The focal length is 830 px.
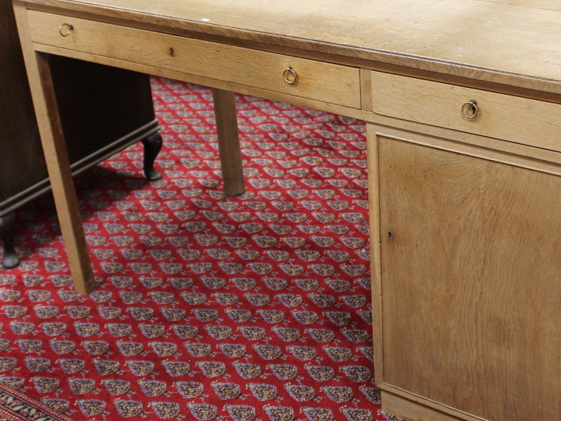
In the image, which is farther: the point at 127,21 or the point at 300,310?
the point at 300,310

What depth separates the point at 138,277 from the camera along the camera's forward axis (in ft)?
8.92

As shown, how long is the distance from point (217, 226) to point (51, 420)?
964 millimetres

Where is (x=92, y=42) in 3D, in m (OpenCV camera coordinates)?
(-0.48, -0.43, 2.18)

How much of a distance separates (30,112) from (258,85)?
116 cm

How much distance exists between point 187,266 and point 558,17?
1.47 meters

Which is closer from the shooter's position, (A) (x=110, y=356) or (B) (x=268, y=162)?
(A) (x=110, y=356)

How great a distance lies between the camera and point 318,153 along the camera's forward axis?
3357mm

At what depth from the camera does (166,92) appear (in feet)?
13.2

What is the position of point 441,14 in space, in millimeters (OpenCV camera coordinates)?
(354, -432, 1801)

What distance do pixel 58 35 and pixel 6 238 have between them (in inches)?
33.1

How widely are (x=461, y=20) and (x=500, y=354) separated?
0.73m

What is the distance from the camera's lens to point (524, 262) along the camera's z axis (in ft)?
5.44

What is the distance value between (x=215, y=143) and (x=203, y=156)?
128mm

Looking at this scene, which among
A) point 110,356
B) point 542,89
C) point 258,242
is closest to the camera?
point 542,89

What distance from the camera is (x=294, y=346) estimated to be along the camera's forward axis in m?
2.35

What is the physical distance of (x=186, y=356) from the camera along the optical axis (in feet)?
7.72

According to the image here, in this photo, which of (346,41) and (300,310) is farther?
(300,310)

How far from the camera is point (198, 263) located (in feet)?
9.02

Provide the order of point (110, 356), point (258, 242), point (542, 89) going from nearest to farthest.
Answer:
point (542, 89) → point (110, 356) → point (258, 242)

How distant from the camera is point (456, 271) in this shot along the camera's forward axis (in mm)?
1769

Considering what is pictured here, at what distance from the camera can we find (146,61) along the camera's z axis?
2.09m

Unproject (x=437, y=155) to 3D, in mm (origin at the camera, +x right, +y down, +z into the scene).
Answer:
(319, -111, 1674)
